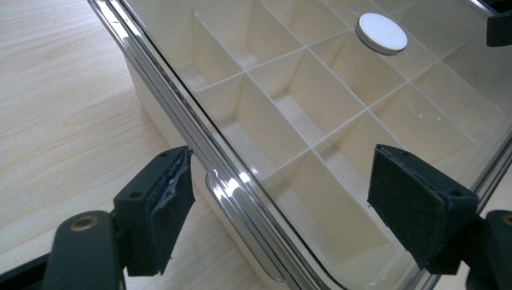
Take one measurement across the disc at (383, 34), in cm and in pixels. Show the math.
Actual size ~ 3.4 cm
Opposite edges: (358, 22), (406, 46)
Apparent size = sqrt((406 - 358)**2 + (46 - 22)**2) = 54 px
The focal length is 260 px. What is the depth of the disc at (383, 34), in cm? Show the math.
Distance from the camera = focal length * actual size / apparent size = 260 * 3.4 / 54 = 16.4 cm
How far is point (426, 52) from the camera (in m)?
0.232
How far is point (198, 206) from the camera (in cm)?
16.7
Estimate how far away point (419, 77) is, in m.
0.224
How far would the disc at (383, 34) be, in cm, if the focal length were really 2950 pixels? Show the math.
Distance from the camera = focal length * actual size / apparent size = 2950 * 3.4 / 54 = 185.7 cm
